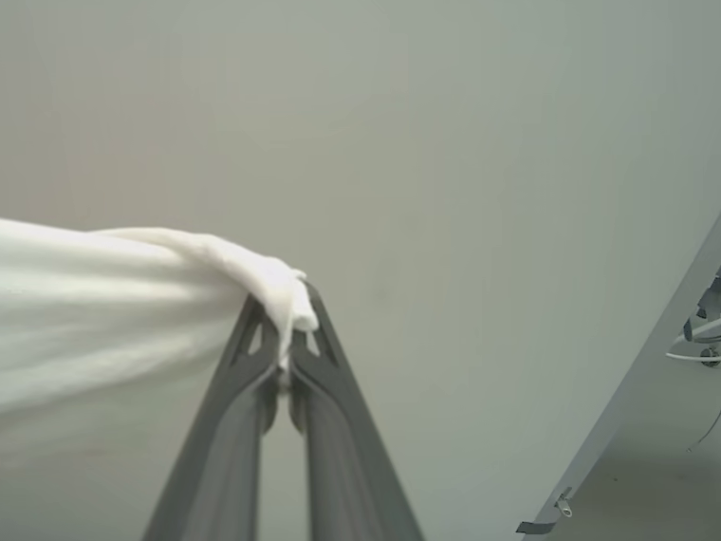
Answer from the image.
[INFO] the spot at x=547, y=36 z-depth: 341 millimetres
[INFO] the spot at x=670, y=204 / the spot at x=696, y=468 distance: 1460 millimetres
[INFO] camera-to-spot at x=201, y=152 distance: 340 millimetres
[INFO] the spot at x=696, y=468 distance from viewpoint: 1531 millimetres
[INFO] the spot at x=434, y=55 distance to camera: 336 millimetres
